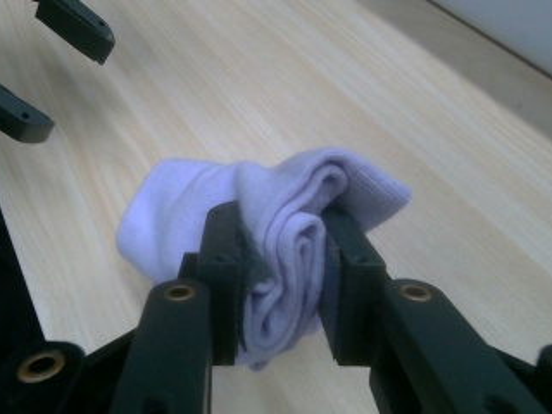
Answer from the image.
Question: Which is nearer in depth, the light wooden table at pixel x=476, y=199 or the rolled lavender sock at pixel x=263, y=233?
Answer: The rolled lavender sock.

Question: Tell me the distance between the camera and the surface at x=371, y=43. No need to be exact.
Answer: 23 cm.

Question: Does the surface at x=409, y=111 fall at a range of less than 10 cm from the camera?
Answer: No.

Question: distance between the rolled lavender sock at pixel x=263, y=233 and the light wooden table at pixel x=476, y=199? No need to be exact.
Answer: 13 cm.

